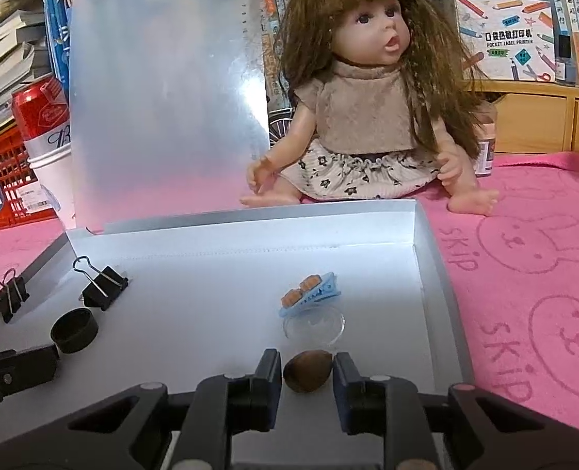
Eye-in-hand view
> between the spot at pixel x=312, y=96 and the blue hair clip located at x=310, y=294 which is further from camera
spot at pixel x=312, y=96
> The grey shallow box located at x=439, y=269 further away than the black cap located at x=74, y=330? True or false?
False
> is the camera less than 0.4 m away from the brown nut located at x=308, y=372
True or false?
True
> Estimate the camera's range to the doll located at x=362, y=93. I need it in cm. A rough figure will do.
31
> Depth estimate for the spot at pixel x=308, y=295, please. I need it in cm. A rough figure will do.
22
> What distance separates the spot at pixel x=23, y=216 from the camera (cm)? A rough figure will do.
48
